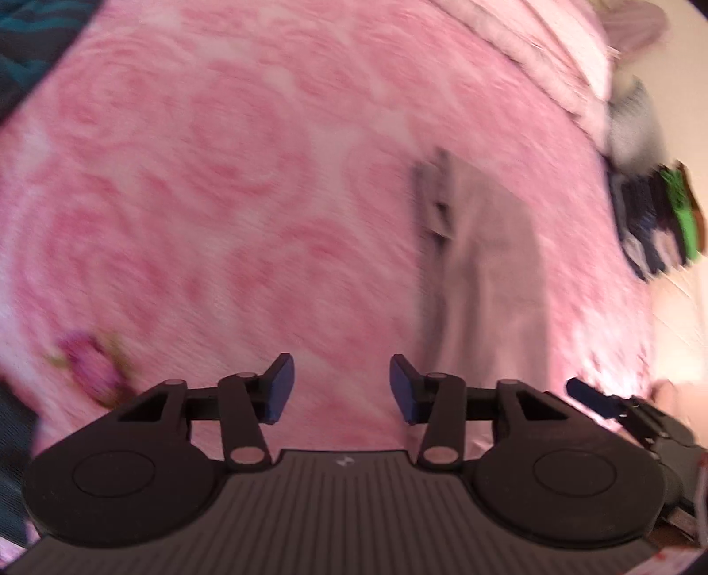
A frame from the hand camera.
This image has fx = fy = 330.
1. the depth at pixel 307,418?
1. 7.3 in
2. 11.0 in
1.
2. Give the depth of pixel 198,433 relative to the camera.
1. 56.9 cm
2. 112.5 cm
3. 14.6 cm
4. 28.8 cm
3.
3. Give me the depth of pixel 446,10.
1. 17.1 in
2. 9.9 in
1.
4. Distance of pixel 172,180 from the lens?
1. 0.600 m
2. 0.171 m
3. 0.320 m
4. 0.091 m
2.
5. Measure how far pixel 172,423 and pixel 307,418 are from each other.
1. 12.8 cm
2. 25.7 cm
1.
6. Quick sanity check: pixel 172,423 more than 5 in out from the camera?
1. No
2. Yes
1.
